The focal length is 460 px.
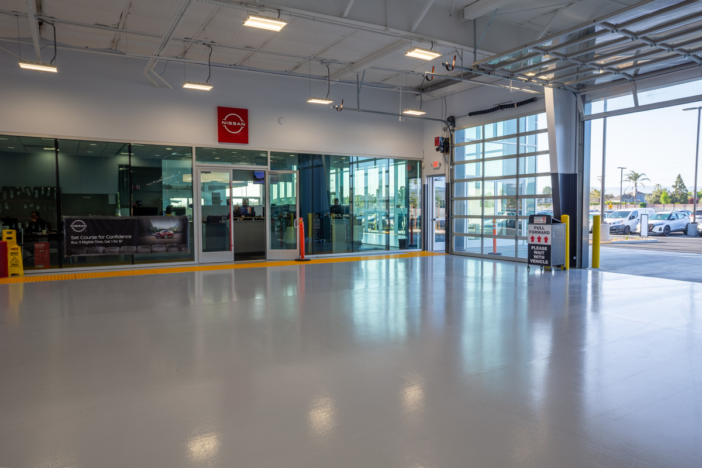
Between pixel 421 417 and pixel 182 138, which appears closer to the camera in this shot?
pixel 421 417

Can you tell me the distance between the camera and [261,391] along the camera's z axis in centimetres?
340

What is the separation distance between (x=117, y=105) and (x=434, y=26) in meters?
6.76

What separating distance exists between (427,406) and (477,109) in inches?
422

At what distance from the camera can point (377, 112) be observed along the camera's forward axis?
12289mm

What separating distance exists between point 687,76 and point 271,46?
7.99 metres

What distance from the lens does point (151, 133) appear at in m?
10.3

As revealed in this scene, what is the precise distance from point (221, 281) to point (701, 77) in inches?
371

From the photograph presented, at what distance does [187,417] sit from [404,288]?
17.0ft

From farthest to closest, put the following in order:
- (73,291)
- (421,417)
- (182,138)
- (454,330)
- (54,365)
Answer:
(182,138) → (73,291) → (454,330) → (54,365) → (421,417)

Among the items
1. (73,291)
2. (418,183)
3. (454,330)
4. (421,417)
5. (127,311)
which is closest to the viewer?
(421,417)

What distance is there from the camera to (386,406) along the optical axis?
3150 mm

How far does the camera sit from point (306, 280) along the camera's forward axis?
8.68 metres

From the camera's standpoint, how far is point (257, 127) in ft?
37.7

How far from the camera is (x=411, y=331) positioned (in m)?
5.05

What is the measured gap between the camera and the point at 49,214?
956 cm

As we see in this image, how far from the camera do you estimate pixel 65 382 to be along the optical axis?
3588 millimetres

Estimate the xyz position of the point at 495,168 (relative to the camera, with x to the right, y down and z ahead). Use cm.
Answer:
(376, -169, 1206)

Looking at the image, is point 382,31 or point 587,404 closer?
point 587,404

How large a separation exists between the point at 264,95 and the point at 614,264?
9422mm

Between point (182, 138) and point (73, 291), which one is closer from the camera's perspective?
point (73, 291)

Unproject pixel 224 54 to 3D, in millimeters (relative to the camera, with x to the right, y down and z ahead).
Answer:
(-2753, -3928, 10148)

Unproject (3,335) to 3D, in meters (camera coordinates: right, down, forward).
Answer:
(-3.66, 1.07, 4.90)
